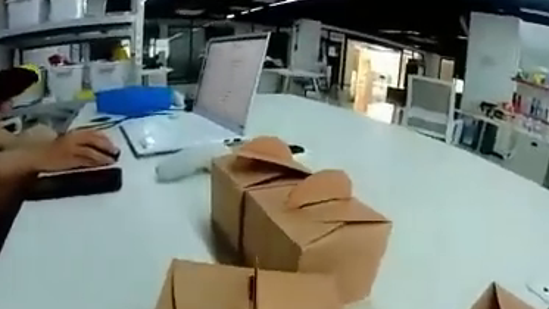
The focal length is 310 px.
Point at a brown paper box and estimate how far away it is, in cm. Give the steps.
Position in the image: (262, 164)
Edge pixels: (213, 221), (282, 143)
Size in the image = √((282 − 213)² + (221 − 143)²) = 104 px
Actual size ≈ 12.0 cm
Distance = focal length × actual size / size in the image = 310 × 12.0 / 104 = 35.8 cm
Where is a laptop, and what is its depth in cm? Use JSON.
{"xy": [233, 66], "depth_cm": 75.1}
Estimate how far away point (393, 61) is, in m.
5.164
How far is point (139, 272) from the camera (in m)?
0.283
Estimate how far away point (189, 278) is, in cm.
14.7
